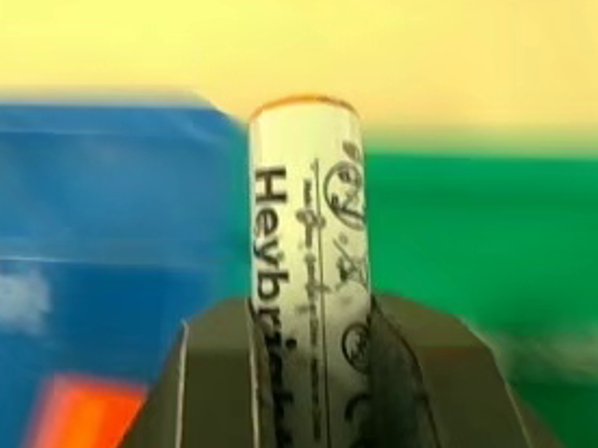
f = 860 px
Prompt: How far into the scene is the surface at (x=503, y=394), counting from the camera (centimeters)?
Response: 7.3 cm

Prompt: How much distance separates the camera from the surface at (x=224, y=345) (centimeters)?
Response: 8.0 cm

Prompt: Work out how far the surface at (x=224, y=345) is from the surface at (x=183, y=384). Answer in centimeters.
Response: 0.8 cm

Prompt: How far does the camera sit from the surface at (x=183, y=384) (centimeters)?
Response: 7.4 cm

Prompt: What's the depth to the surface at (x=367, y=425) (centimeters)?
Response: 8.7 cm

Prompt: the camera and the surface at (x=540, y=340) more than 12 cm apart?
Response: Yep

